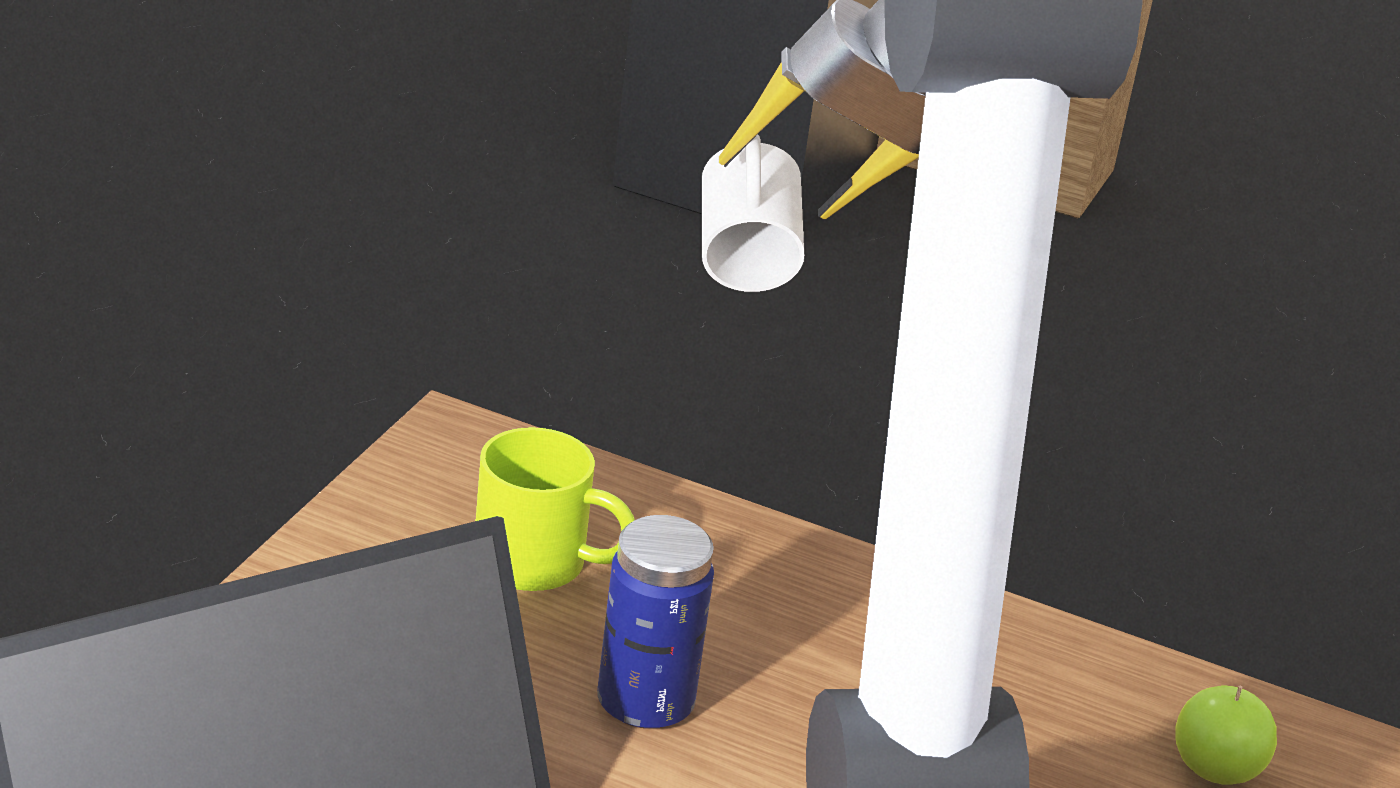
- The point at (x=333, y=784) and the mug located at (x=544, y=515): which of them is farther from the lens?
= mug located at (x=544, y=515)
- Which of these two is further from the camera: the point at (x=1204, y=430), the jar located at (x=656, y=621)?
= point at (x=1204, y=430)
- From this vantage point, how far off is the point at (x=103, y=786) (m)? Digits only.
= 1.25
- Between the point at (x=692, y=615) and the point at (x=444, y=391), which is at greater depth?
= point at (x=444, y=391)
- Can you estimate how far the jar located at (x=656, y=621) is from the mug located at (x=544, y=515) (m)? Digits only.
= 0.15
- what is distance of the point at (x=77, y=509) to the camera
Answer in m. Digits only.
= 2.79
